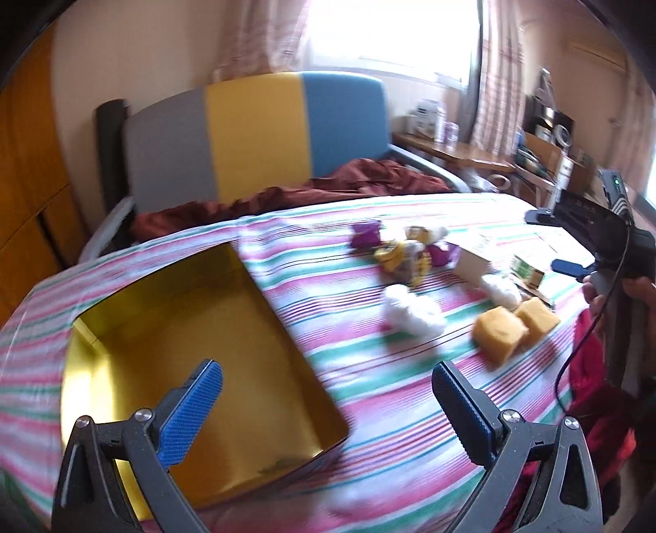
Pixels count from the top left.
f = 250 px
Q1. Point (206,308) is how far from the camera? Reply in plain English.
A1. The camera is 29.7 centimeters from point (206,308).

Q2. what is distance of the gold box near (197,353) to the camera
Reply in plain English.
A2. 25.0 centimeters or so.

Q3. What's the depth to point (277,144)? Reply in plain English.
A3. Point (277,144) sits about 83.5 centimeters away.

